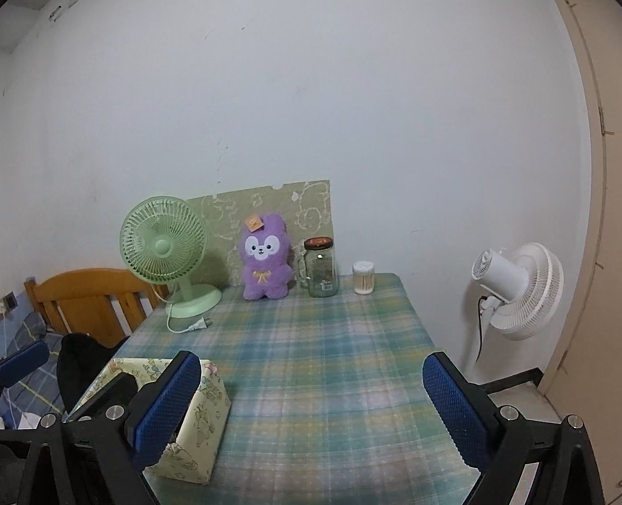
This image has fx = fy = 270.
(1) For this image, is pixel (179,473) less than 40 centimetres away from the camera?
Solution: yes
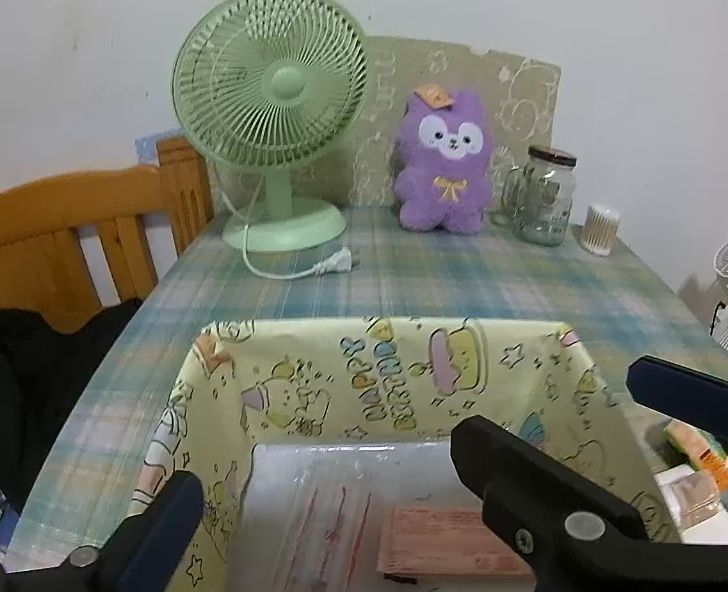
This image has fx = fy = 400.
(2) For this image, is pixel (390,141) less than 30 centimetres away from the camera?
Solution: no
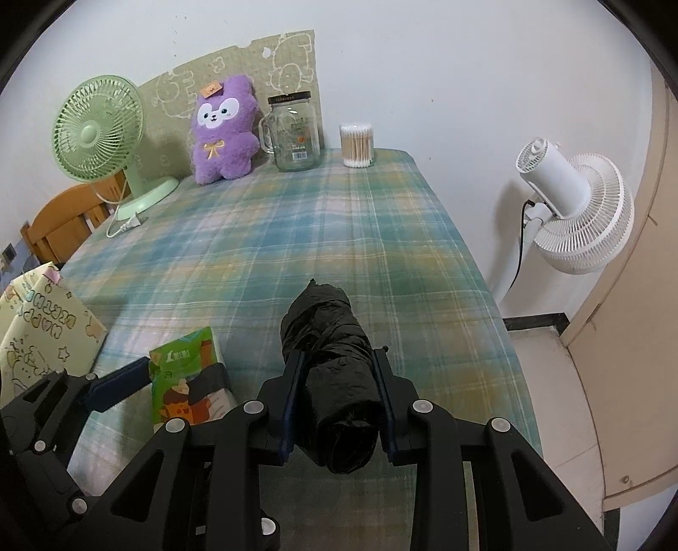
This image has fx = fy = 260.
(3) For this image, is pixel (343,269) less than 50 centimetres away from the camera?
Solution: yes
